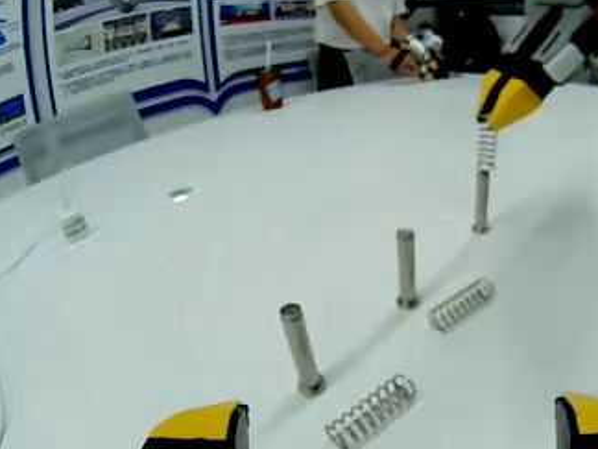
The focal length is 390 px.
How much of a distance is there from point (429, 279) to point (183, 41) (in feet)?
7.593

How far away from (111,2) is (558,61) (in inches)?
89.85

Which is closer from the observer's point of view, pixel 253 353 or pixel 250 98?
pixel 253 353

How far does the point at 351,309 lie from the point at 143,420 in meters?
0.165

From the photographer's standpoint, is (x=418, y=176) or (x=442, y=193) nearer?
(x=442, y=193)

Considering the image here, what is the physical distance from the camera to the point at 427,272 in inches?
11.74

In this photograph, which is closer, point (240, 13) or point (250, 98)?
point (240, 13)

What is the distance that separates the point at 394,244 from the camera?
34.6cm

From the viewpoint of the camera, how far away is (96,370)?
0.252 metres

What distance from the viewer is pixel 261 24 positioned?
7.819 ft

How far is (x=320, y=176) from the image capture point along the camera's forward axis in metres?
0.536

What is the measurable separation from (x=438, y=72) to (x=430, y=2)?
4.405 feet

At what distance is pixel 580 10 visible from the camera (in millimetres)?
204

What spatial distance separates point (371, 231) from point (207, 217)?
8.10 inches

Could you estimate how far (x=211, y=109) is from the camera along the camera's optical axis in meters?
2.413

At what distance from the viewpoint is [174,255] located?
0.391 meters

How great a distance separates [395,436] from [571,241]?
0.252 m

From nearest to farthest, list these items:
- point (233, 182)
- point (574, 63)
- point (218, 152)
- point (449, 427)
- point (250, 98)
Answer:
point (449, 427) < point (574, 63) < point (233, 182) < point (218, 152) < point (250, 98)

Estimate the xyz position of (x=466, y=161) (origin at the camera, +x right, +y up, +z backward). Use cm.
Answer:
(23.5, 9.1, -51.5)

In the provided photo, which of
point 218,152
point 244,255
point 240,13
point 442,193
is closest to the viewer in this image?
point 244,255

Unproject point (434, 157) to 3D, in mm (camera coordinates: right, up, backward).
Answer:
(197, 99, -544)

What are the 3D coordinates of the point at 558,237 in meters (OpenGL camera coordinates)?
(0.237, -0.012, -0.303)

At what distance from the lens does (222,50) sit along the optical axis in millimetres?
2305
